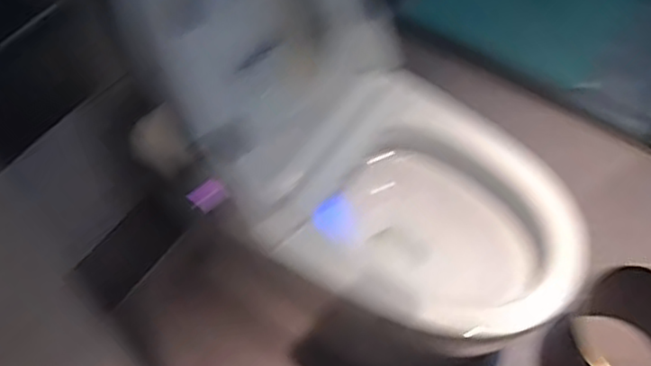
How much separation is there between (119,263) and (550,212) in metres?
0.77

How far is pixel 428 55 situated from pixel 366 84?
0.59 m

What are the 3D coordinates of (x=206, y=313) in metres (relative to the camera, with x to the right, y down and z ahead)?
(-0.223, 0.245, 1.367)

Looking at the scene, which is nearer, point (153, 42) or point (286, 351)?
point (153, 42)

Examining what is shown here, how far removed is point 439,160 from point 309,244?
287 mm

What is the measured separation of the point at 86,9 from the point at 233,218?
38.9 cm

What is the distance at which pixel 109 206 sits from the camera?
1312 mm

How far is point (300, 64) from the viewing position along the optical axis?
1.09m

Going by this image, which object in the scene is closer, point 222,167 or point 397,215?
point 222,167

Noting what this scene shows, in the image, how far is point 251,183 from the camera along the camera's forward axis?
1059 millimetres

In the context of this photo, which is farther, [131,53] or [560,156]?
[560,156]

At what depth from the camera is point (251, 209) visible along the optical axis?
1.06 metres

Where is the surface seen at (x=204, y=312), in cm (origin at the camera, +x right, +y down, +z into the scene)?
(-22.6, 24.4, 136.7)

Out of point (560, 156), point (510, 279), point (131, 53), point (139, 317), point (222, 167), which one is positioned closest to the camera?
point (131, 53)

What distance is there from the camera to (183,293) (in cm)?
136.2

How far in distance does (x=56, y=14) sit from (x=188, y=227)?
0.61m

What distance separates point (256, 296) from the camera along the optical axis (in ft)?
4.53

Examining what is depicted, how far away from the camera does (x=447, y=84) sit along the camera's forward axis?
5.685 feet

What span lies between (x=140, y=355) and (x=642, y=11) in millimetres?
1438

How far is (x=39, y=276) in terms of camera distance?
127.2 centimetres

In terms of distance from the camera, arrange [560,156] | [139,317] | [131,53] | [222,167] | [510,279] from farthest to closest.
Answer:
[560,156]
[139,317]
[510,279]
[222,167]
[131,53]

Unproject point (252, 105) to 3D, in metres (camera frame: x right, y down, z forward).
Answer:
(-0.105, -0.112, 1.043)

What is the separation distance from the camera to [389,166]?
124.7cm
